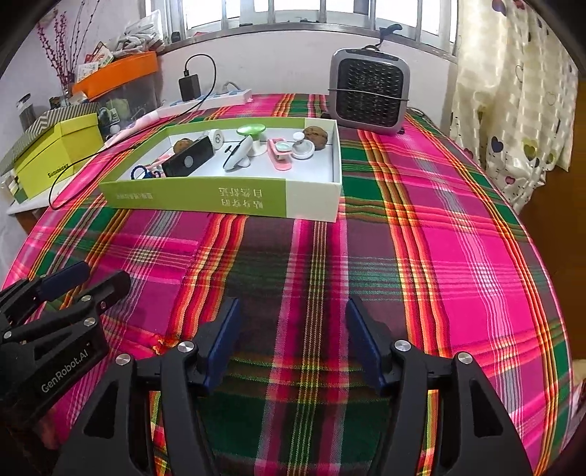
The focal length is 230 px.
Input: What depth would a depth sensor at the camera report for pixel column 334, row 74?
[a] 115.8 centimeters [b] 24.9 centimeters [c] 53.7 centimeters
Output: [b] 24.9 centimeters
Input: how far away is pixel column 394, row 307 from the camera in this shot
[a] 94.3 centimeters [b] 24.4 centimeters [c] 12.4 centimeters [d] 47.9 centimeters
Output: [c] 12.4 centimeters
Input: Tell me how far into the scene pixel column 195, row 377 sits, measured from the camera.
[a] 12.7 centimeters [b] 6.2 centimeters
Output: [b] 6.2 centimeters
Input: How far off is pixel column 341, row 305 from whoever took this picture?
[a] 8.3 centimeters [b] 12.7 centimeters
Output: [b] 12.7 centimeters
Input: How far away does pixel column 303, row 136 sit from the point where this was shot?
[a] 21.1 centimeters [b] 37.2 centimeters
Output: [a] 21.1 centimeters
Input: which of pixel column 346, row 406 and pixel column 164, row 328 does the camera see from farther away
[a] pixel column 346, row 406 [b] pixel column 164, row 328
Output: [b] pixel column 164, row 328
